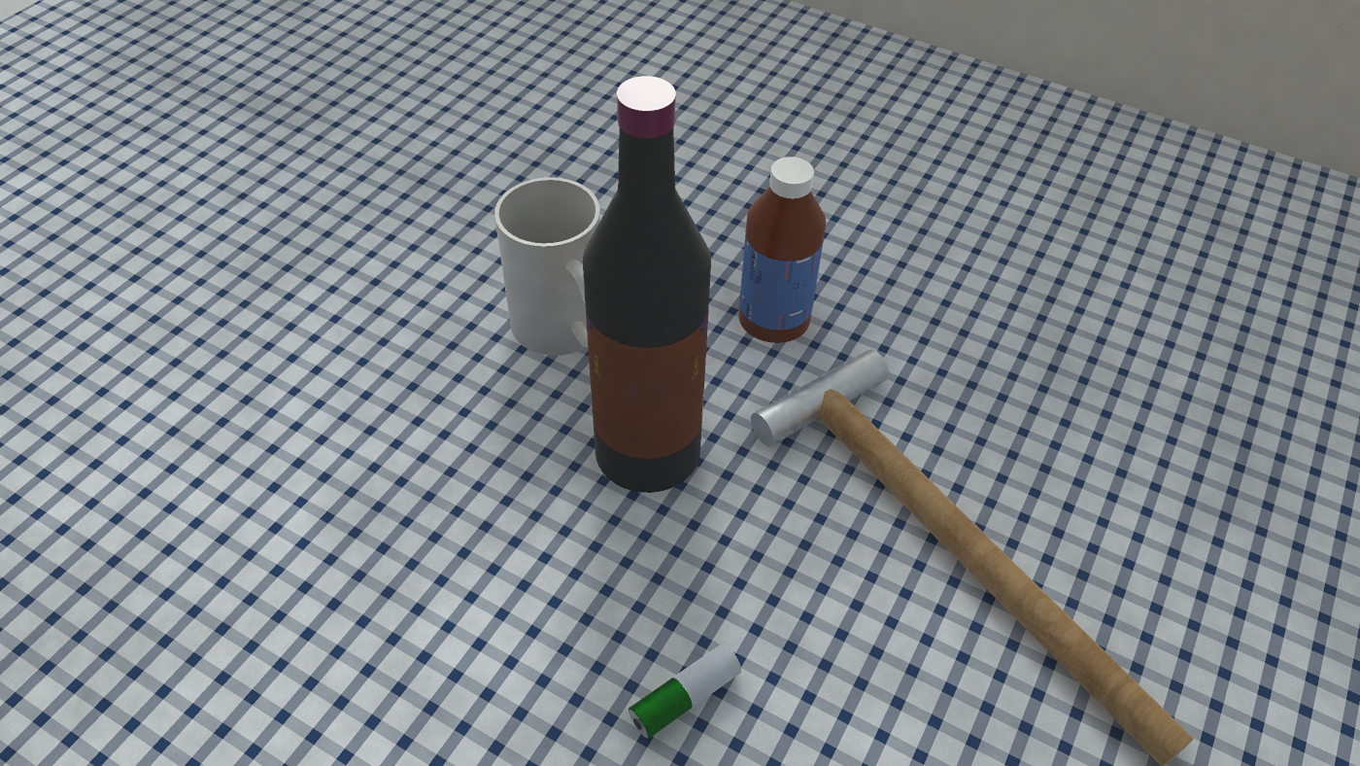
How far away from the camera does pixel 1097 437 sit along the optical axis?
0.798 meters

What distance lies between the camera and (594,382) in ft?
2.299

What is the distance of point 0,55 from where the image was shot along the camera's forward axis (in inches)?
42.74

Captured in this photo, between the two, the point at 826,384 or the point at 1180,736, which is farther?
the point at 826,384

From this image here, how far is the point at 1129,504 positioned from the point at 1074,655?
0.486 feet

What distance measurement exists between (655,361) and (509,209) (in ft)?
0.706

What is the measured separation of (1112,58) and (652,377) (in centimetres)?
65.4

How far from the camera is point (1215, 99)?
3.349ft

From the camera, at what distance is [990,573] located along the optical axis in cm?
69.7

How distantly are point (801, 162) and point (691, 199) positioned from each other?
8.34 inches

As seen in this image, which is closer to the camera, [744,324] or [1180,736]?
[1180,736]

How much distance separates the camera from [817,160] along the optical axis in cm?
100.2

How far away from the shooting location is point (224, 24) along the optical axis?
1.130m

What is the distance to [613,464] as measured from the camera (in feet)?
2.446

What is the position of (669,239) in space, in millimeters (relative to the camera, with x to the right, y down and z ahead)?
(-6, -80, 603)

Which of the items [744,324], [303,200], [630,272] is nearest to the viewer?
[630,272]

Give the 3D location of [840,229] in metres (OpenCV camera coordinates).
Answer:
(0.139, -0.133, 0.941)
